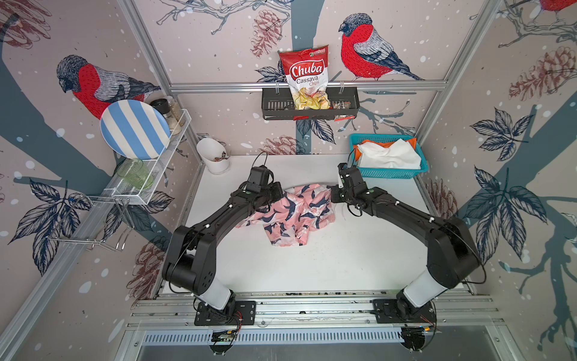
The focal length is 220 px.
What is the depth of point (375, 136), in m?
1.203
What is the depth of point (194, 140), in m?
1.157
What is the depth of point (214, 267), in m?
0.487
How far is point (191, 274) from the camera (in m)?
0.446
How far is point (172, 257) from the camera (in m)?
0.460
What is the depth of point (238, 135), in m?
1.188
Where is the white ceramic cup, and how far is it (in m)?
(213, 153), 1.098 m
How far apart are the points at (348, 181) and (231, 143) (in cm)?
76.4
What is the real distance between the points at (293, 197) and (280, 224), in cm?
13.9
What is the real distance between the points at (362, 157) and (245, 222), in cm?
63.8
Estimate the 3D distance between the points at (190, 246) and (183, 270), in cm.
6.3
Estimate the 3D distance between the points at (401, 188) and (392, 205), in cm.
58.7
